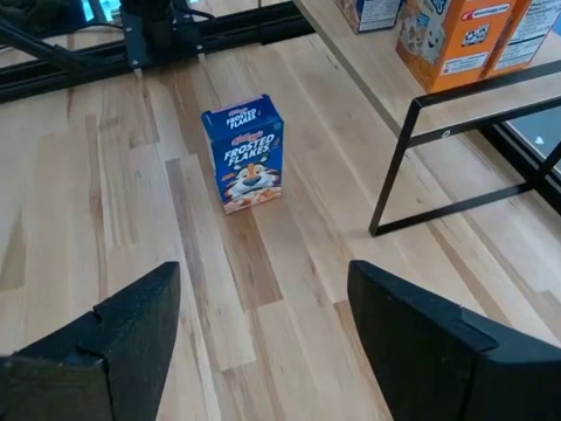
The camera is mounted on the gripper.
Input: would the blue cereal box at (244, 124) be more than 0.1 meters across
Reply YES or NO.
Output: NO
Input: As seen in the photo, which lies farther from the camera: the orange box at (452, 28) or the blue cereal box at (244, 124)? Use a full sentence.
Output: For the orange box at (452, 28) versus the blue cereal box at (244, 124), the deeper object is the blue cereal box.
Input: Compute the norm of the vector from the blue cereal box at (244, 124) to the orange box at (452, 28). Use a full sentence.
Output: Measured point to point, the blue cereal box at (244, 124) and the orange box at (452, 28) are 0.179 meters apart.
